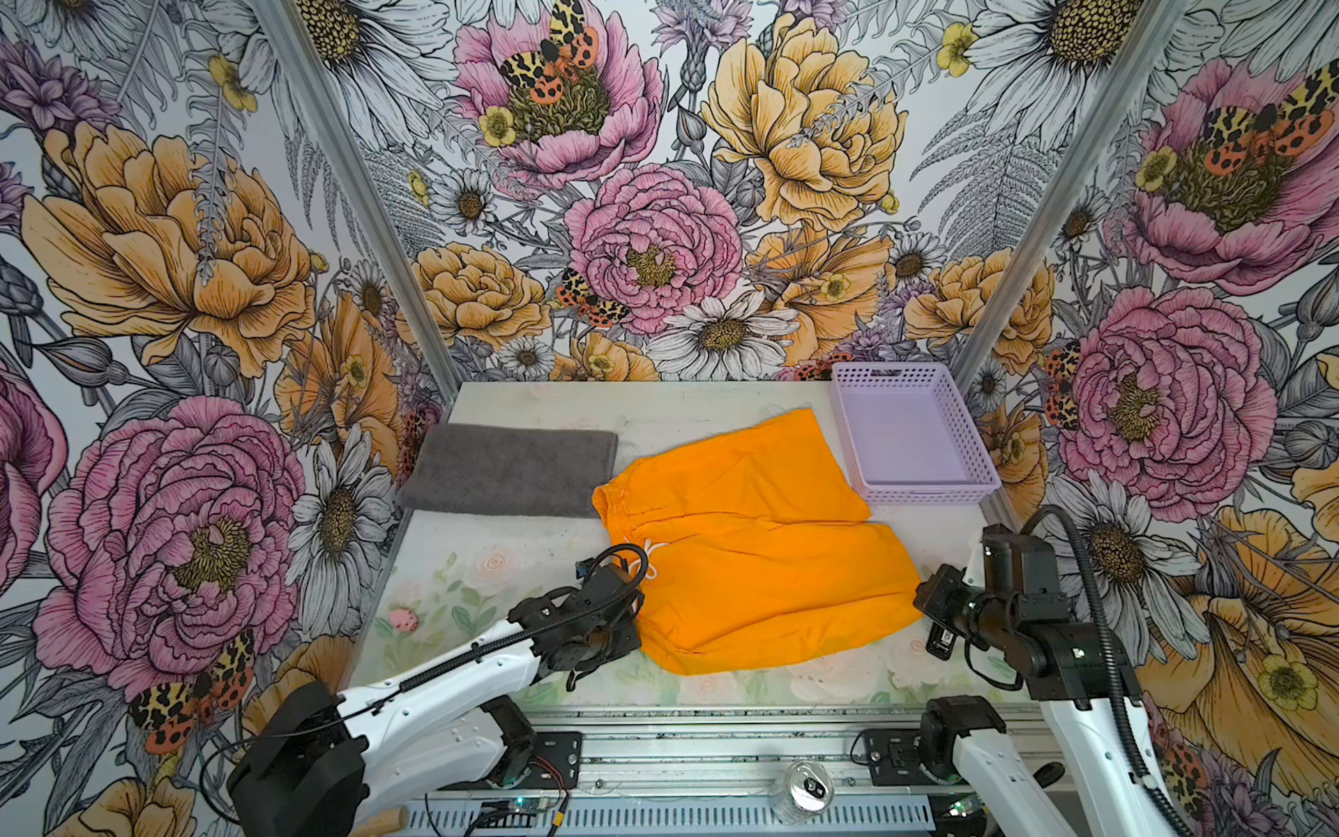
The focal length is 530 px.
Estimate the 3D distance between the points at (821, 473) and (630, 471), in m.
0.387
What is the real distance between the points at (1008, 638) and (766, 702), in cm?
41.3
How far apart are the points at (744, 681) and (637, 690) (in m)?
0.168
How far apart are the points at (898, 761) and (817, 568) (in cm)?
29.3
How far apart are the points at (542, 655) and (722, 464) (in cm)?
58.5
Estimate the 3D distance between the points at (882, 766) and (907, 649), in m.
0.184
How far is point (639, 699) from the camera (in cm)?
81.2
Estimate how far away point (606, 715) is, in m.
0.820
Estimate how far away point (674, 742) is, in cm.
79.2
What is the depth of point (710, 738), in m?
0.786
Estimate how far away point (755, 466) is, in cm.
107.0
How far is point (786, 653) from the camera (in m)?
0.796
